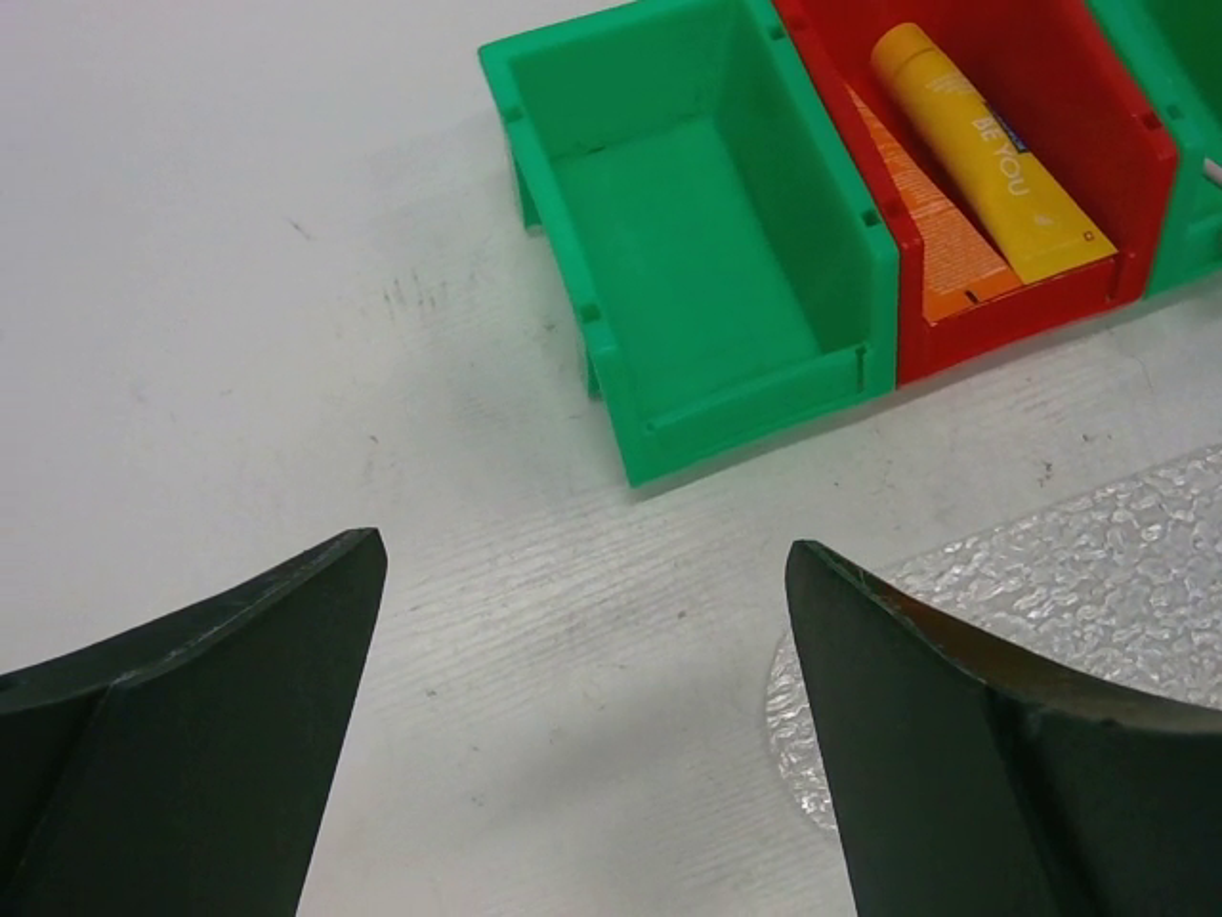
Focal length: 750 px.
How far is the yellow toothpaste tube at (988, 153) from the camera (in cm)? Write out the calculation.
True size ≈ 3.2 cm
Edge pixels: (956, 182), (1012, 133)
Size in pixels = √((1012 - 956)² + (182 - 133)²) = 74 px
Distance = focal length × true size / size in pixels = 750 × 3.2 / 74 = 32.4 cm
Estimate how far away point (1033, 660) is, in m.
0.087
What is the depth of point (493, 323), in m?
0.353
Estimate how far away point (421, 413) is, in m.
0.342
